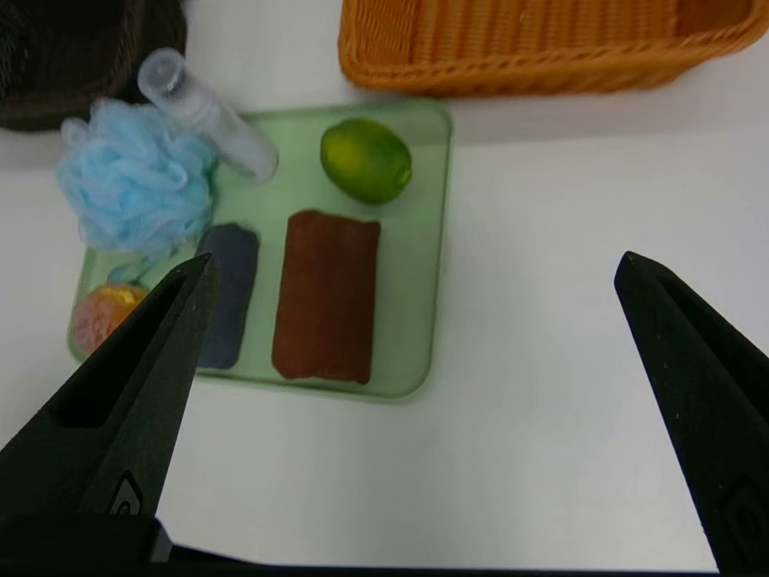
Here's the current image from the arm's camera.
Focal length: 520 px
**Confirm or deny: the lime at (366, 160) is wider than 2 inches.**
yes

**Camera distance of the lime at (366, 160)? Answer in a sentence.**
The lime at (366, 160) lies at roughly 40.7 centimetres from the camera.

